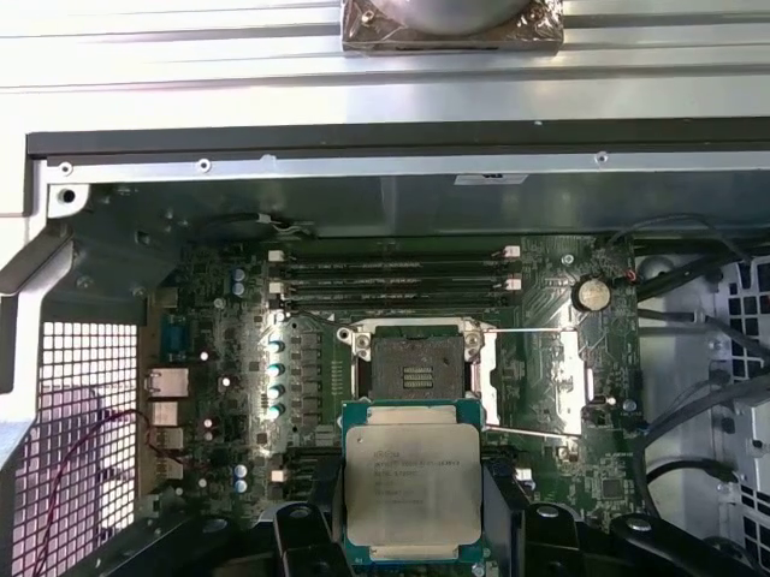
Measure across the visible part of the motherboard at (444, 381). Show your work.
Real size ≈ 30.0 cm
Edges: (152, 381), (639, 381)
Size in the image = 639 − 152 = 487 px
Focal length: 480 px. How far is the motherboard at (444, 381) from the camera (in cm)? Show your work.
Distance from the camera = focal length × real size / size in the image = 480 × 30.0 / 487 = 29.6 cm
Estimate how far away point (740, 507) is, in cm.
30.3
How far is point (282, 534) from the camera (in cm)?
10.3
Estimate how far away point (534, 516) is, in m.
0.11
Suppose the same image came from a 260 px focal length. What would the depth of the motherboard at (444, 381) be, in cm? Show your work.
Distance from the camera = focal length × real size / size in the image = 260 × 30.0 / 487 = 16.0 cm
